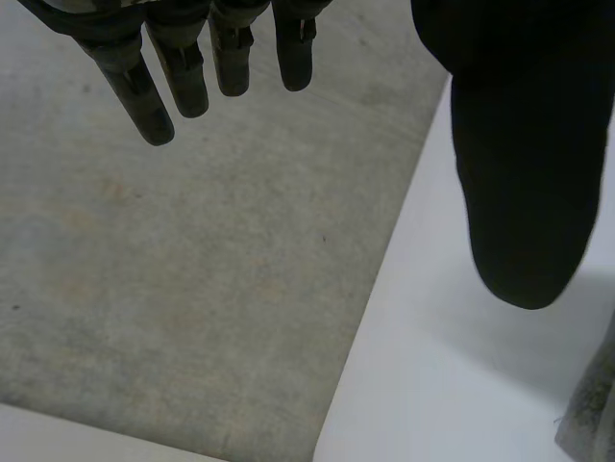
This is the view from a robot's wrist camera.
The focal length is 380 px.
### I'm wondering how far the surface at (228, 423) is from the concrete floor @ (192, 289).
21.1 centimeters.

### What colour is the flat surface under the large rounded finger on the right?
White

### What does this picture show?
Dark robot fingers reach in from the top over a plain floor and smooth flat surfaces, with part of a fuzzy-looking object at the right edge.

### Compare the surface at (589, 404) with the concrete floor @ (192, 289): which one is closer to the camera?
The surface at (589, 404).

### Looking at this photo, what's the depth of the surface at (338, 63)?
57.8 centimeters.

